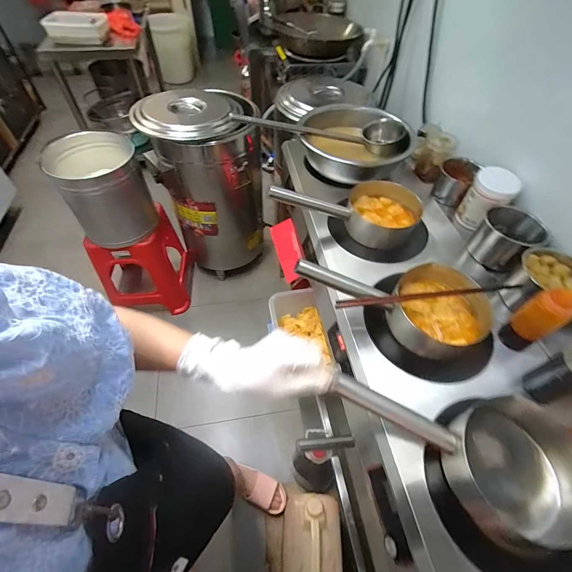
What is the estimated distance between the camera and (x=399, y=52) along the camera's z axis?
135.7 cm

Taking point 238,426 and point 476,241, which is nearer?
point 476,241

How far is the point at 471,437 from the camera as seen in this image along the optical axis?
0.577 metres

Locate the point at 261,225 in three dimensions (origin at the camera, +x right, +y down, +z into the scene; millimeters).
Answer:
(-135, -326, 1702)

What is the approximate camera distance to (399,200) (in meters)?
0.946

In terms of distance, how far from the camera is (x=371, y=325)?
814 millimetres

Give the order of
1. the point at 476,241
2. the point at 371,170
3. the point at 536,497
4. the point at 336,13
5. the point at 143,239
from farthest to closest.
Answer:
1. the point at 336,13
2. the point at 143,239
3. the point at 371,170
4. the point at 476,241
5. the point at 536,497

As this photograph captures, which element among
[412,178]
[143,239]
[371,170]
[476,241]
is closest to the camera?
[476,241]

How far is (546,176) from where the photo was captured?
51.80 inches

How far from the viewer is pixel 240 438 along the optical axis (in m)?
1.308

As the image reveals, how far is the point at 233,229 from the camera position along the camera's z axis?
1.577m

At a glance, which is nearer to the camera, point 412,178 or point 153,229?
point 412,178

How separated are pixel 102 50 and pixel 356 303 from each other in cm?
224.5

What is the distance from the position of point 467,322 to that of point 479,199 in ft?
1.261

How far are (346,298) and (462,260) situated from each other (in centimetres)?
49.5

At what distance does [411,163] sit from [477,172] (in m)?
0.317

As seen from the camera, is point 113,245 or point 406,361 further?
point 113,245

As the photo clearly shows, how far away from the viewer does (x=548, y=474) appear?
54.2 cm

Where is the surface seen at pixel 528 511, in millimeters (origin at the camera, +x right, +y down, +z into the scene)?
(386, 359, 501)

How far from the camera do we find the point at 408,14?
1255mm

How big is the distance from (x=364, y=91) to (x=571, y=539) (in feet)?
6.188

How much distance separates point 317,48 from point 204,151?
1064 millimetres

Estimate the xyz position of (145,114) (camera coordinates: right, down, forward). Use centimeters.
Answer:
(-52.5, -63.7, 117.0)
